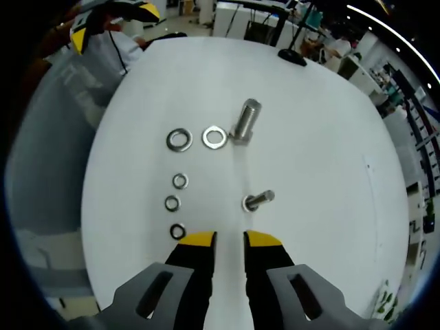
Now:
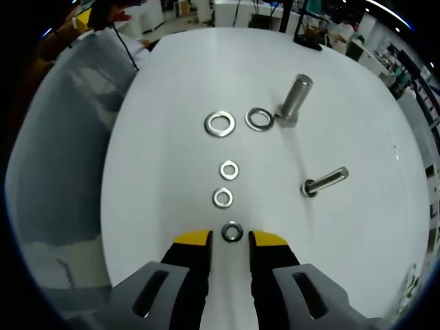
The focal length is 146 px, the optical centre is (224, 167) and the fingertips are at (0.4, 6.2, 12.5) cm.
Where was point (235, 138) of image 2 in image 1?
[190, 154]
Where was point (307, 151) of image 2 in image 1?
[255, 169]
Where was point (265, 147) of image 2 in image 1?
[215, 163]
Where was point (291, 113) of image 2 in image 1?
[244, 134]
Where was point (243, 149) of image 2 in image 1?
[196, 164]
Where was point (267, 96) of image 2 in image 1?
[228, 115]
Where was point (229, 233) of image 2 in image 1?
[175, 232]
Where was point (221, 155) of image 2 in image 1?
[176, 167]
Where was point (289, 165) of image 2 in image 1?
[234, 181]
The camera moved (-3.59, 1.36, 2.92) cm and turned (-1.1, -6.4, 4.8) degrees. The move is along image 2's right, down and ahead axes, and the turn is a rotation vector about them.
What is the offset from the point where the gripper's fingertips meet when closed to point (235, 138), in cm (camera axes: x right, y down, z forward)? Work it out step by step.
Match in image 1: (190, 154)
Lens distortion: small
Corrected for the turn = (190, 154) rotated by (1.1, 6.4, -4.8) degrees = (206, 154)
Shift in x = 206 - 235 = -29 px
Pixels from centre = 206 - 224 = -18 px
Depth = (focal length * move right - pixels from centre * move ahead) / shift = (146 * (-3.59) - (-18) * 2.92) / (-29) = (-524.14 - (-52.56)) / (-29) = -471.58 / (-29) = 16.3 cm
Right of the camera = (x - centre x) * depth / focal length = (235 - 224) * 16.3 / 146 = 1.2 cm
Down from the camera = (y - centre y) * depth / focal length = (138 - 167) * 16.3 / 146 = -3.2 cm
From the fingertips = (right, down, depth) - fingertips = (1.2, -3.2, 16.3) - (0.4, 6.2, 12.5) = (0.8, -9.4, 3.8) cm
Would the fingertips close on that exact spot? no
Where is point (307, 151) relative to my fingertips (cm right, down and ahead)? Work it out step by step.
Match in image 1: (255, 169)
Lens distortion: too large to triangulate
Depth ~ 15.0 cm
Right of the camera ~ 9.6 cm
Down from the camera ~ -1.9 cm
From the fingertips = (right, down, depth) - fingertips = (9.6, -1.9, 15.0) - (0.4, 6.2, 12.5) = (9.2, -8.1, 2.5) cm
Would the fingertips close on that exact spot? no
